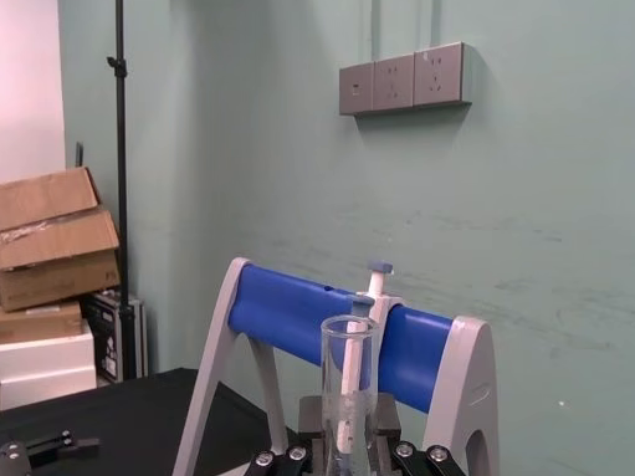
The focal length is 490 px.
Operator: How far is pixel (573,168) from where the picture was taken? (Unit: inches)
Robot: approximately 25.7 in
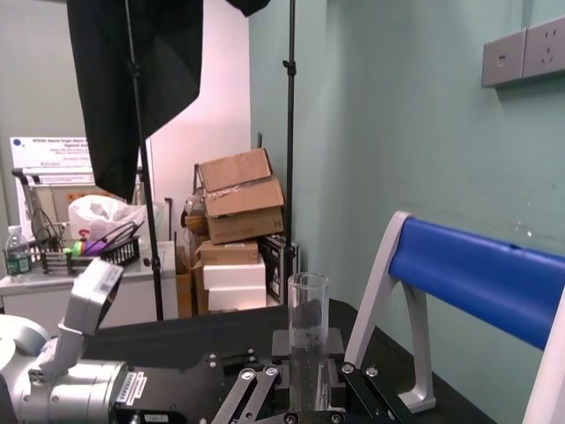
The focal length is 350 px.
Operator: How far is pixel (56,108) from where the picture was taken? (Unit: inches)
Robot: approximately 94.3 in
